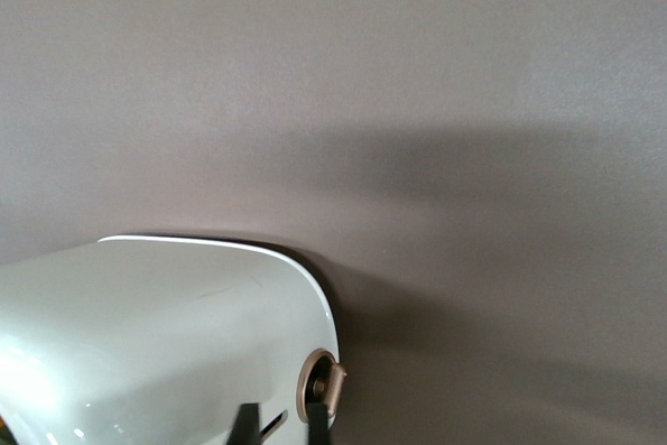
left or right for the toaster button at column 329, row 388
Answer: Right, that's it.
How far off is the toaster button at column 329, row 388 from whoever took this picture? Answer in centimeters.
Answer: Somewhere near 23.0 cm.
